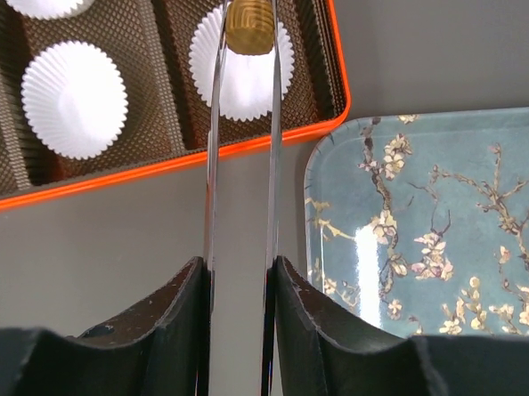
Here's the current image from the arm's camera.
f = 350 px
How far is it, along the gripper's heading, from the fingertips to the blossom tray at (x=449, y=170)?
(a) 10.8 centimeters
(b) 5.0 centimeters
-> (a)
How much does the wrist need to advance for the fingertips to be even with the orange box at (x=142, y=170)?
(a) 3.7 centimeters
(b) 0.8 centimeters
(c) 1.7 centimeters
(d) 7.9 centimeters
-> (d)
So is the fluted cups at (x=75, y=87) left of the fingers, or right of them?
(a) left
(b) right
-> (a)
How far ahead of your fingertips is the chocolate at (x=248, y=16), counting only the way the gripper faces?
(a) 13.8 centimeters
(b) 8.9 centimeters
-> (b)
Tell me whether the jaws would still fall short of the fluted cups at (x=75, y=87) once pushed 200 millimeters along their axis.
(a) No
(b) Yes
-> (a)
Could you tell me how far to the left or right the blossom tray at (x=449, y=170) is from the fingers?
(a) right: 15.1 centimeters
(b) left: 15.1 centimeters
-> (a)
